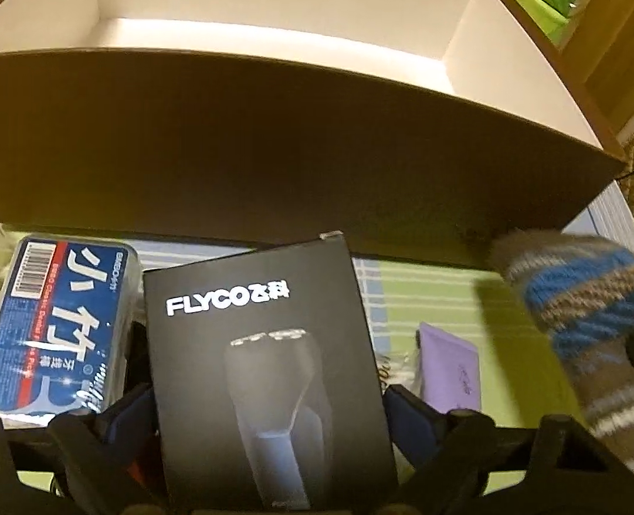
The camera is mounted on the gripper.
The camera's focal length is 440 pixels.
Q: I want the one farther from the camera, point <80, 382> or point <511, 167>. Answer in a sentence.
A: Point <511, 167>, it's more distant.
Q: What depth does the camera see point <300, 361> at (m)? Tell me briefly.
A: Depth: 0.143 m.
Q: Using depth, how far is point <511, 167> from point <300, 361> (m)? Tell me briefly.
A: approx 0.134 m
Q: Depth of point <347, 9> from the viewer (m)? Tell me briefly.
A: Maybe 0.351 m.
Q: Camera distance of point <306, 120> (m)? Tell me briefly.
A: 0.167 m.
Q: Give an estimate of the distance between point <606, 136> and point <347, 9>. Answer in m. Tell me briefly.
A: Roughly 0.253 m in a straight line.
Q: Find the distance between point <306, 120> and point <80, 382>. Answer in m. Tell me briefly.
A: About 0.129 m.
Q: distance from camera to point <606, 136> (m)? Answer in a sentence.
A: Its depth is about 0.199 m.
